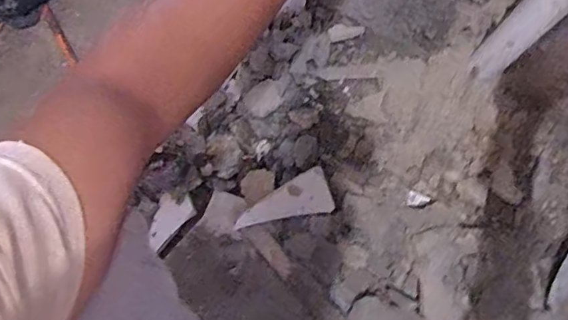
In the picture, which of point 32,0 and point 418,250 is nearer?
point 418,250

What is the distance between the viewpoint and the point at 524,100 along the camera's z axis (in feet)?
2.672

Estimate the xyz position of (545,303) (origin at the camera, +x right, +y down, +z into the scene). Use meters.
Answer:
(0.362, 0.199, 0.745)

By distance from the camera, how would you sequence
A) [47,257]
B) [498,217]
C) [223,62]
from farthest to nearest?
1. [498,217]
2. [223,62]
3. [47,257]

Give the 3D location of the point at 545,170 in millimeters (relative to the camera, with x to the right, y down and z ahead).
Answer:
(387, 16, 795)

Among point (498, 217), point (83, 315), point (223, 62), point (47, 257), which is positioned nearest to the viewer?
point (47, 257)

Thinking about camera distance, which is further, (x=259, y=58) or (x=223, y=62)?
(x=259, y=58)

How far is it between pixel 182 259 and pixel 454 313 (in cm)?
36.7

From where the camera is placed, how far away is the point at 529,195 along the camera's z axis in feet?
2.603

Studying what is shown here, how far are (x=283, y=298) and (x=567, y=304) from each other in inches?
15.73

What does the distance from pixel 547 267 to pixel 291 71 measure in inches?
18.40

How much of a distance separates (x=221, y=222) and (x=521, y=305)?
0.423m

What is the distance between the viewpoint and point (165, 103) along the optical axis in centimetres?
35.6

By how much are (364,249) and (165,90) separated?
1.390ft

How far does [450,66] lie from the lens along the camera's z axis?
79.6 centimetres

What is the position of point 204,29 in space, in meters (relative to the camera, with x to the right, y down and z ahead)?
(-0.055, -0.090, 0.357)

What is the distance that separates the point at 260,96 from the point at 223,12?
0.386 meters

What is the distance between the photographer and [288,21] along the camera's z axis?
824mm

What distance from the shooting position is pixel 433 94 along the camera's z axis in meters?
0.793

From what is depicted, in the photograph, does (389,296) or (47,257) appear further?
(389,296)

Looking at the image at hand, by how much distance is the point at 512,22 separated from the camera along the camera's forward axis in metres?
0.669

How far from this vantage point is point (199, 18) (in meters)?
0.354

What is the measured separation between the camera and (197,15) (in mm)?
353
